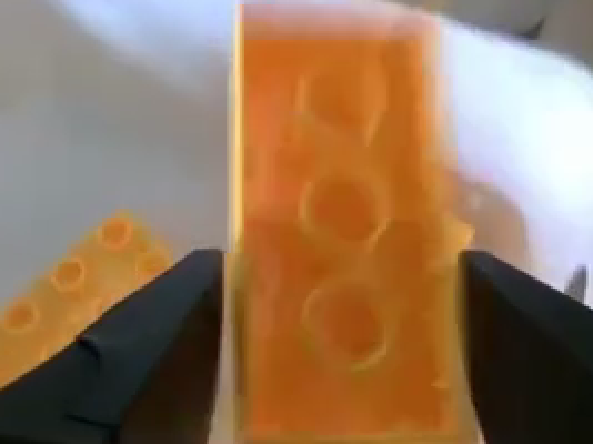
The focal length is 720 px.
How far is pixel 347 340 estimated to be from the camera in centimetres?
10.1

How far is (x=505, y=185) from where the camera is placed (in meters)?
0.200

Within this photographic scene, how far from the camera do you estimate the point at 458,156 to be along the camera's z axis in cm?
20.0

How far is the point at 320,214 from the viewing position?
106 millimetres

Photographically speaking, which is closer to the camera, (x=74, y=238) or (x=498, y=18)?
(x=74, y=238)

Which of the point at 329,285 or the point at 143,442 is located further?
the point at 329,285

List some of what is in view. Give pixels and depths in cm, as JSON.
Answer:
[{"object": "orange brick", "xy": [343, 256], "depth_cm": 10.4}]

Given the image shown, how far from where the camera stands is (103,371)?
0.068 meters

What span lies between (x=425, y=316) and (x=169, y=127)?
152 millimetres

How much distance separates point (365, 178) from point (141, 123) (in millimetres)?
145

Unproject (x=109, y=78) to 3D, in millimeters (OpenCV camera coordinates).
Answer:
(-61, -47, 232)

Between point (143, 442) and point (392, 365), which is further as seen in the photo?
point (392, 365)

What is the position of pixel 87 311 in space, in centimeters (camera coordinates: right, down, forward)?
(-5.4, 2.3, 18.9)

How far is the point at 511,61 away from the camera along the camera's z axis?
165mm

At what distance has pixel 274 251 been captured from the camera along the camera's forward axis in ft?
0.341

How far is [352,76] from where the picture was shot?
0.370 ft

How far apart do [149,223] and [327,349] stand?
13.4cm

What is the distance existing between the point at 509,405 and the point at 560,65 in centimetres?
9.7
